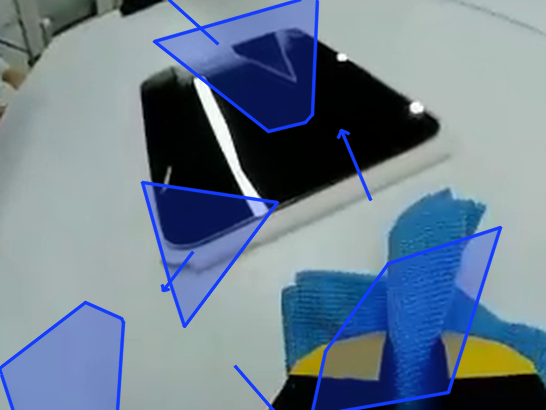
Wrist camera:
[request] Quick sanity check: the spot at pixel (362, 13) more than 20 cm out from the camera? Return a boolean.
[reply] True
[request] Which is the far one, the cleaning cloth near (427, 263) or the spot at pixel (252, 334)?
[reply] spot at pixel (252, 334)
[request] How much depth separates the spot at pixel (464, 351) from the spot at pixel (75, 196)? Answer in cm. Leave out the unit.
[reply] 15.4
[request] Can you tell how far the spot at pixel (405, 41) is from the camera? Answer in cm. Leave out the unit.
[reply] 30.1
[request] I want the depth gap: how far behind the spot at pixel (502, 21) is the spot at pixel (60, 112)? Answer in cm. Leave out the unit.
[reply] 4.8
